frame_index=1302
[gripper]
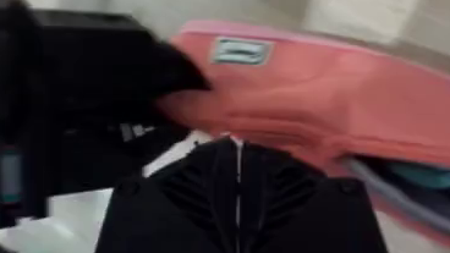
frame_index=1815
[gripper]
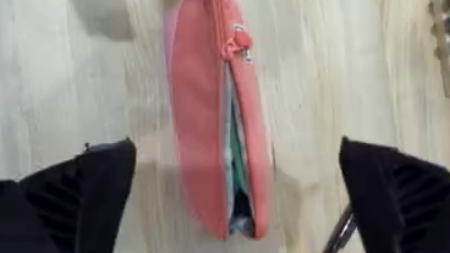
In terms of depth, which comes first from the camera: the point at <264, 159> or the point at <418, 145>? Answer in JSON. {"answer": "point at <264, 159>"}
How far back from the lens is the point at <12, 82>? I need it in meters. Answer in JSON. {"answer_m": 0.412}
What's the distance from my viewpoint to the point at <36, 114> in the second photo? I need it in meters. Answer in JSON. {"answer_m": 0.415}
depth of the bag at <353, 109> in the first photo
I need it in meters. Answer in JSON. {"answer_m": 0.227}
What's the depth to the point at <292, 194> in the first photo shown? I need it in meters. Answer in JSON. {"answer_m": 0.146}
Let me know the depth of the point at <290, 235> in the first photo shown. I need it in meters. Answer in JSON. {"answer_m": 0.127}
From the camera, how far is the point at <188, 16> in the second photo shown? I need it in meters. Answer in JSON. {"answer_m": 0.390}
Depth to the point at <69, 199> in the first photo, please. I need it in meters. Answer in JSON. {"answer_m": 0.444}
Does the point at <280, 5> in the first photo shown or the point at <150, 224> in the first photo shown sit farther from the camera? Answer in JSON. {"answer": "point at <280, 5> in the first photo shown"}
